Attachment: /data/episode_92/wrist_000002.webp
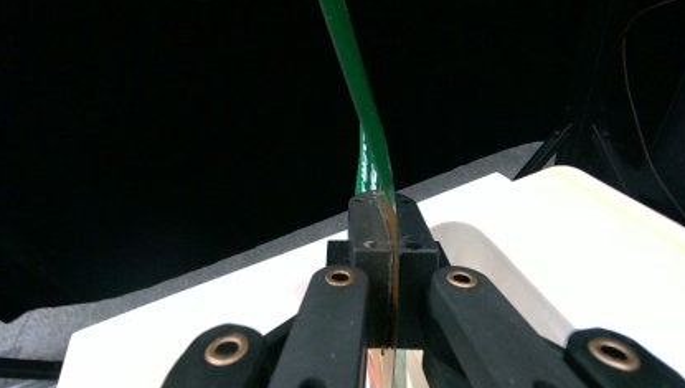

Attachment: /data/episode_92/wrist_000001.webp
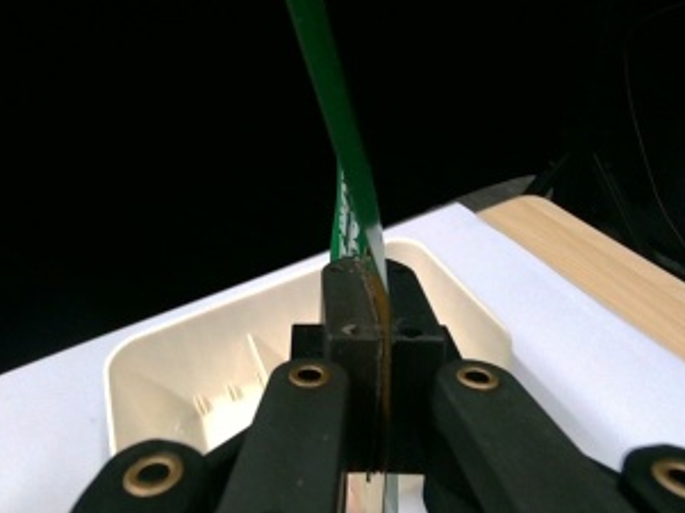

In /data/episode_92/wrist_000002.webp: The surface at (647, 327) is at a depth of 27 centimetres.
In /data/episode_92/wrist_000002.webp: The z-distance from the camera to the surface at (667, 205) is 109 centimetres.
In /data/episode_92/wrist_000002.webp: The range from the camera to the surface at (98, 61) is 72 centimetres.
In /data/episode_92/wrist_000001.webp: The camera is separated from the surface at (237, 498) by 5 centimetres.
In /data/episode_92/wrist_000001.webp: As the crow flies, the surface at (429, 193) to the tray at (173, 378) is 104 centimetres.
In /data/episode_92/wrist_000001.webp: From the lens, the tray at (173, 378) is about 36 centimetres away.
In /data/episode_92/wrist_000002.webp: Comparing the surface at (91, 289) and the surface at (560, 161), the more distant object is the surface at (560, 161).
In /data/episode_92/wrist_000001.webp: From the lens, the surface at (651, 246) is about 136 centimetres away.
